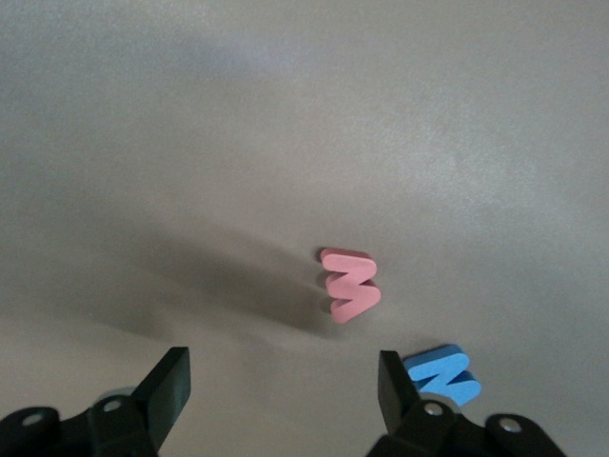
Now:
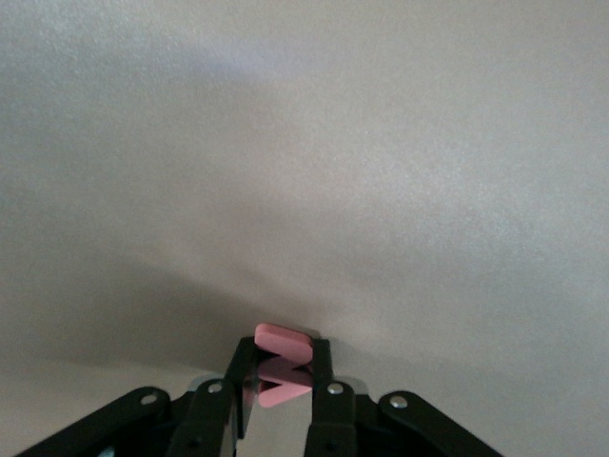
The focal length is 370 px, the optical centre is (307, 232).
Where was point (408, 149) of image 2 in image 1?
[479, 79]
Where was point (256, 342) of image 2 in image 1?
on the gripper
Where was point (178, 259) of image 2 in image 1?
[263, 177]
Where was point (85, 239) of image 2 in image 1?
[181, 155]
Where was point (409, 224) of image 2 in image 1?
[474, 151]
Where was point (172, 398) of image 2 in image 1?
on the gripper
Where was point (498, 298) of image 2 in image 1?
[550, 226]
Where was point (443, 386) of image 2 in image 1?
[493, 308]
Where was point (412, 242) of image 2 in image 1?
[476, 168]
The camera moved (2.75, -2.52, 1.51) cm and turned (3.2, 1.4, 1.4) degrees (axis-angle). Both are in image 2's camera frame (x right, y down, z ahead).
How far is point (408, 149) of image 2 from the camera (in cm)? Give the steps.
Match in image 1: (479, 79)
Lens distortion: small
With the camera's turn undone = (479, 79) rotated by (-3.2, -1.4, -1.4) degrees = (461, 100)
Shift in x = 461 - 408 = 53 px
Pixels from centre = 461 - 307 = 154 px
Depth = (focal length * move right - pixels from centre * move ahead) / shift = (370 * 2.75 - 154 * 1.51) / 53 = (1017.5 - 232.54) / 53 = 784.96 / 53 = 14.8 cm
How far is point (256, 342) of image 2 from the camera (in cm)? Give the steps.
Match in image 1: it moves with the camera, so can't triangulate
Depth ~ 15.1 cm
